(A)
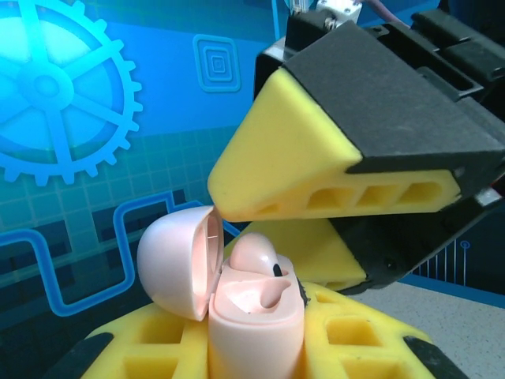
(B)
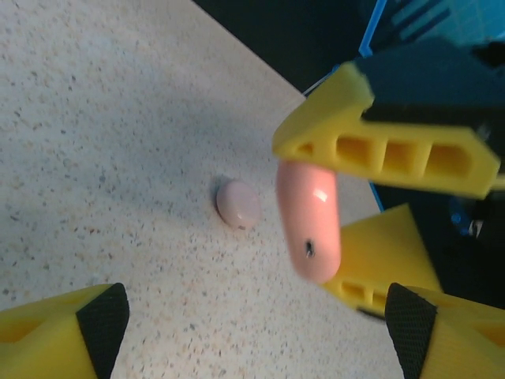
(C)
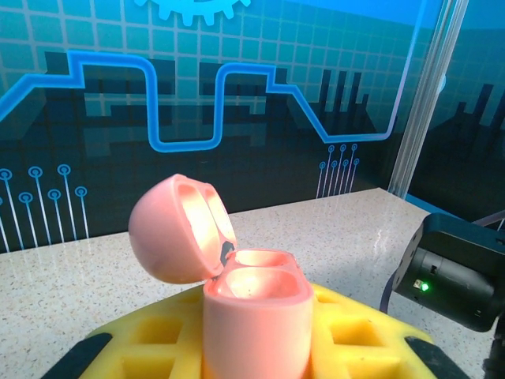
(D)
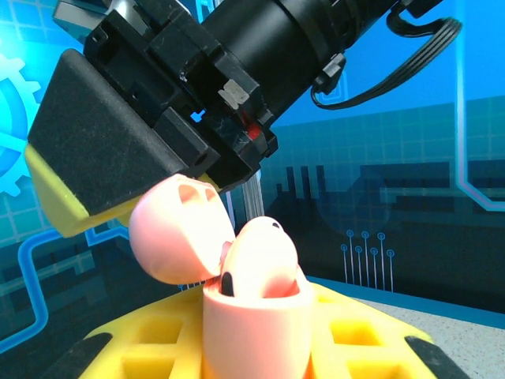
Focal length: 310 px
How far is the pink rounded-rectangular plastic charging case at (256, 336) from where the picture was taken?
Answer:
4.9 cm
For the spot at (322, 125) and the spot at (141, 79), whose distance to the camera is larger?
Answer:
The spot at (322, 125)
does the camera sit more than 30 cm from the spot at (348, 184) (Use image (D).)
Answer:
Yes
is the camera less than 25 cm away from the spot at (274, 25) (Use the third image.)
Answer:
No
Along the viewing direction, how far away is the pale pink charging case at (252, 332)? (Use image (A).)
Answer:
5.5 cm
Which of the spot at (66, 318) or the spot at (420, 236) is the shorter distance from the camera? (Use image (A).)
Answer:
The spot at (420, 236)
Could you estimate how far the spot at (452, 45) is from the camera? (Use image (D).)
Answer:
54.1 cm
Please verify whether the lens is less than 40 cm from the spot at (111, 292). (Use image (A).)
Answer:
No
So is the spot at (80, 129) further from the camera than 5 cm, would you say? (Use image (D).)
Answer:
Yes
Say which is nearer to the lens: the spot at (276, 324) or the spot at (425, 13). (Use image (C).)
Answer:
The spot at (276, 324)
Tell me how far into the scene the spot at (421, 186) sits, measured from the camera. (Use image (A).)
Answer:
7.9 cm
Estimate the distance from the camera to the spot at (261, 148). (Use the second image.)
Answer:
40.6 cm
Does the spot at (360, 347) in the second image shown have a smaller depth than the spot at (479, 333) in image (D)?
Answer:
Yes
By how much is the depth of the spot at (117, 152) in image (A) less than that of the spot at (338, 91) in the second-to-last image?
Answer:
14.0 cm
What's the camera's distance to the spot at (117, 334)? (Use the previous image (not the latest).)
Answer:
6.1 cm
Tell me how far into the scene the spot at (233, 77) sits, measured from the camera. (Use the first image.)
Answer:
68.8 cm
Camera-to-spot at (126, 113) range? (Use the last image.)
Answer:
10.1 cm
